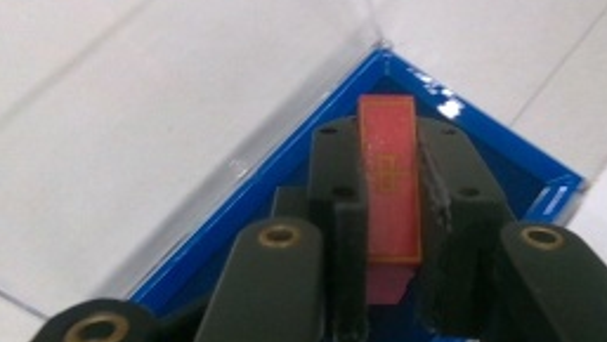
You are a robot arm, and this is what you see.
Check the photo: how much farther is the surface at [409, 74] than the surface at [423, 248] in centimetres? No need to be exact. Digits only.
8

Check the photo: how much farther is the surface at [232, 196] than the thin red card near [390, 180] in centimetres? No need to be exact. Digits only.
6

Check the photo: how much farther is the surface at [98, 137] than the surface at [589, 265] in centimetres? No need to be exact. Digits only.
12

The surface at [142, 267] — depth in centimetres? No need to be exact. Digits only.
17

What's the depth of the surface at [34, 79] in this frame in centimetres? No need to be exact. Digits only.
21

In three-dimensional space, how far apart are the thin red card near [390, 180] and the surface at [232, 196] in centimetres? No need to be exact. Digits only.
7

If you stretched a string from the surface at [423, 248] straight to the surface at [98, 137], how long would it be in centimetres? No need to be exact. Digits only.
14

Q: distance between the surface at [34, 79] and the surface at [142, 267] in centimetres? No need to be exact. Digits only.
9

